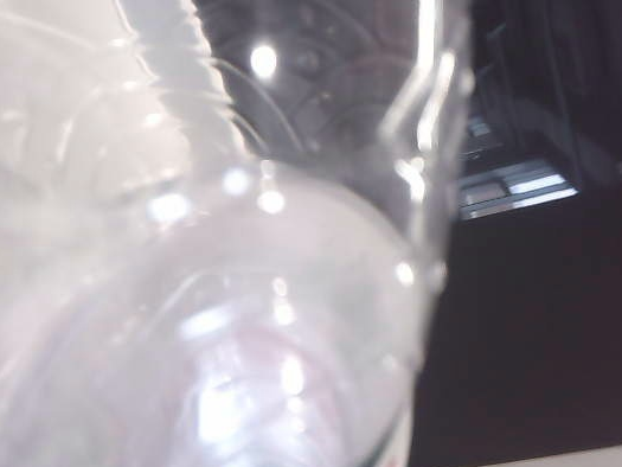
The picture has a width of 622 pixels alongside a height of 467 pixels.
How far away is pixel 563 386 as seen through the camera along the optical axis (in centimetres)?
60.7

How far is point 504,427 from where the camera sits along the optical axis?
0.607m

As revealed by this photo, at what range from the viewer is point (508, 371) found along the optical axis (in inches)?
24.78

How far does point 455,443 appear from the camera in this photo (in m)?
0.616

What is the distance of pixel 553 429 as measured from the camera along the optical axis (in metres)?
0.594

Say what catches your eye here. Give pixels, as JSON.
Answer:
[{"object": "bottle", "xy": [156, 290]}]
